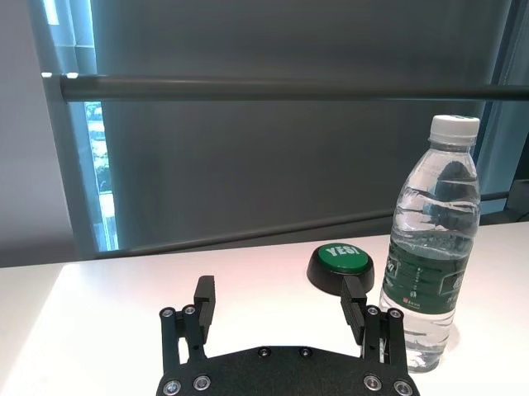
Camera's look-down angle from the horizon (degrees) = 20°
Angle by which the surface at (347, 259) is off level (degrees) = 14°
